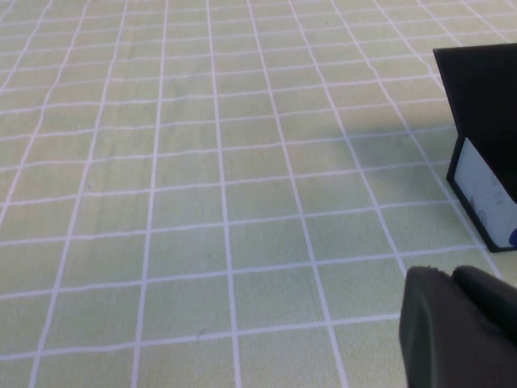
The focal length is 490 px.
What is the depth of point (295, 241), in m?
0.300
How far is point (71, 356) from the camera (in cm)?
25.1
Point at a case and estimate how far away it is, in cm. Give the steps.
Position in the image: (485, 106)
Endpoints: (475, 47), (490, 250)
Size in the image = sqrt((490 - 475)**2 + (250 - 47)**2) = 204 px
True size ~ 12.1 cm
Depth = focal length * true size / size in the image = 490 * 12.1 / 204 = 29.1 cm
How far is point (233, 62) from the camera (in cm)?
47.8
